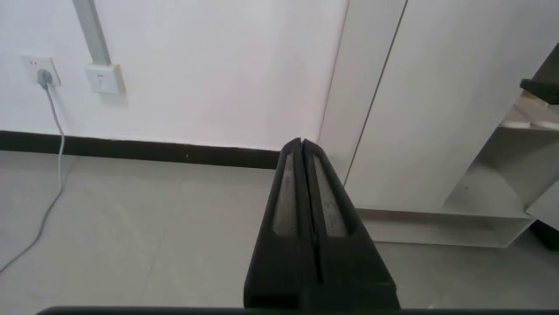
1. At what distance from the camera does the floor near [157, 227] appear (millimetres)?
725 millimetres
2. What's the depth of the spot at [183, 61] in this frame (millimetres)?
713 millimetres
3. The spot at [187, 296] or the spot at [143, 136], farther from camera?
The spot at [143, 136]
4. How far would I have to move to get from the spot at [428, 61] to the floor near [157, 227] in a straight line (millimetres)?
695 millimetres
